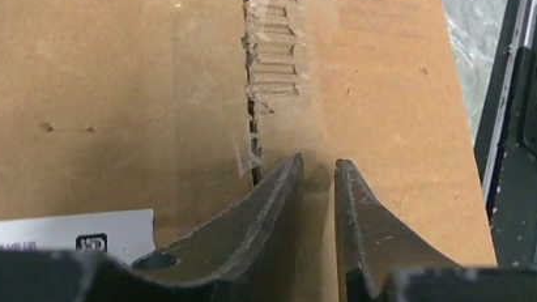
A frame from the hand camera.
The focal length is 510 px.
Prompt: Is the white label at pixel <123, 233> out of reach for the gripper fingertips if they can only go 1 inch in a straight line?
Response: yes

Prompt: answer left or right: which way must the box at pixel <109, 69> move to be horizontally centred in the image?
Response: right

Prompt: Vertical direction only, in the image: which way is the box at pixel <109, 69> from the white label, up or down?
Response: up

